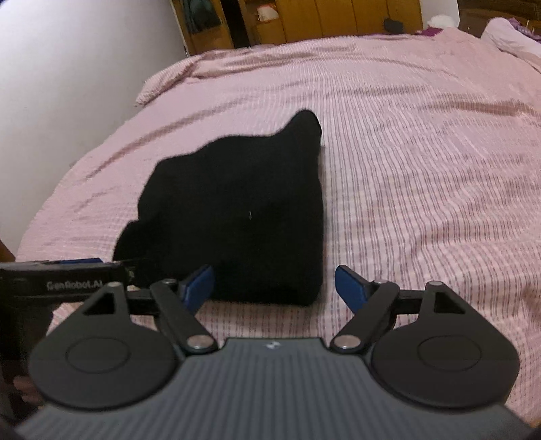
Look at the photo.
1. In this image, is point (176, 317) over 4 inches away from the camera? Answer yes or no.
no
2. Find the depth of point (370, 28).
81.5 inches
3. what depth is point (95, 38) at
55.0 inches
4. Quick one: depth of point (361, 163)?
12.0 inches
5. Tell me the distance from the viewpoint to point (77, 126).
56.2 inches
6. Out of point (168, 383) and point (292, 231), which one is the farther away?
point (292, 231)
